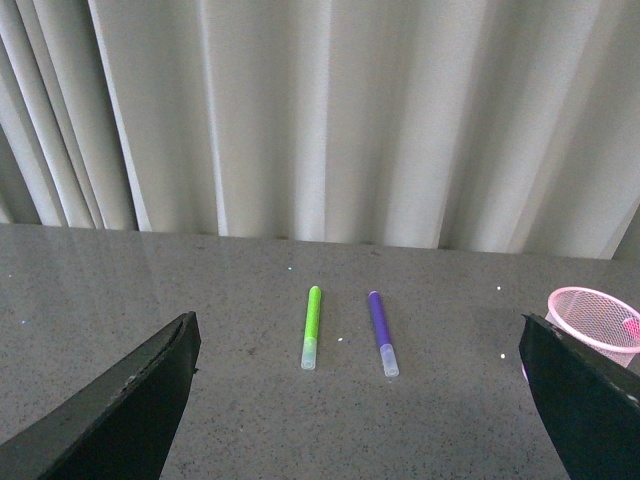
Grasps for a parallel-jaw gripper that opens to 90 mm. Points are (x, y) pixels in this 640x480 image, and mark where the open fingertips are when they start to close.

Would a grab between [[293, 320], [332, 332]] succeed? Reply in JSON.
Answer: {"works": true}

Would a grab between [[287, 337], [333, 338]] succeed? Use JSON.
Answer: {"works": true}

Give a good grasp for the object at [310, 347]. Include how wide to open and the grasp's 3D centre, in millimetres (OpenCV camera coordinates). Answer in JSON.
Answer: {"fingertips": [[298, 325], [327, 326]], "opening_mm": 36, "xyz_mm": [-9, 99, 495]}

